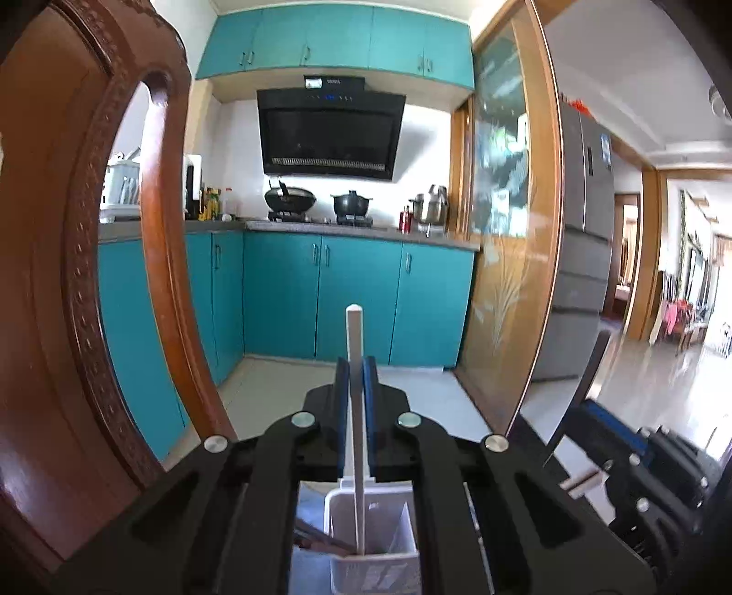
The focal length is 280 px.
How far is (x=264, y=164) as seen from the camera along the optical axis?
1708 millimetres

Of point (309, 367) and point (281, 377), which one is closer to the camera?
point (281, 377)

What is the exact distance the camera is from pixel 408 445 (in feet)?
0.237

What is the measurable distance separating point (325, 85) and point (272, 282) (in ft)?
4.200

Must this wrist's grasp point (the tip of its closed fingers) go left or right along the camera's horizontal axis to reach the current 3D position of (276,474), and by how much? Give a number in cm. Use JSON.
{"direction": "left", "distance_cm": 1.9}

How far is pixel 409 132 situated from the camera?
1.779m

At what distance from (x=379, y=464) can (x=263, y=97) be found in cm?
187.7

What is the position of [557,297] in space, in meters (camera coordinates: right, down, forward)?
(1.206, 0.013, 1.349)

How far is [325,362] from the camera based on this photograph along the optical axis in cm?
157.7

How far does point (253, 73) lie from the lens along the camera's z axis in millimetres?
1289

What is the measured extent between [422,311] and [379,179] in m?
0.934

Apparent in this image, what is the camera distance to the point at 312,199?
1589mm

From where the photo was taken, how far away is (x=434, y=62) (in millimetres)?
1262

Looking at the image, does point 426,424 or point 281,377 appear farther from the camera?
point 281,377

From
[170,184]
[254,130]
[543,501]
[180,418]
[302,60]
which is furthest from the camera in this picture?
[254,130]

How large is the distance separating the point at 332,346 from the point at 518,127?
4.975 ft

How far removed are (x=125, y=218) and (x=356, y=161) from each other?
4.806ft

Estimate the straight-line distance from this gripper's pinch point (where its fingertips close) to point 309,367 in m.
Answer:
1.483

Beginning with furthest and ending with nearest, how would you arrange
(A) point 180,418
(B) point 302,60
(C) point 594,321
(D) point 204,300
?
(C) point 594,321
(B) point 302,60
(D) point 204,300
(A) point 180,418

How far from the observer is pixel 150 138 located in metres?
0.174

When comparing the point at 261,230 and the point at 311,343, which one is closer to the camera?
the point at 261,230

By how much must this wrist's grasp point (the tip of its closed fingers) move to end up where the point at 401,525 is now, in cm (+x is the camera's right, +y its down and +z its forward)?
(4.6, 18.5, 7.0)

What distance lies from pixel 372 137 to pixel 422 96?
20.78 inches

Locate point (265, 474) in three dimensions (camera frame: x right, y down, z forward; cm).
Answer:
(-2.2, 4.4, 5.7)

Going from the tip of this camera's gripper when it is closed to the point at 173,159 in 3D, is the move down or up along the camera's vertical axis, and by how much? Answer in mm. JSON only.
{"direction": "up", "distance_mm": 158}

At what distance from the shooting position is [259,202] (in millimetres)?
1819

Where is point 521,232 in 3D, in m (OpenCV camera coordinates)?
(0.730, -0.273, 1.049)
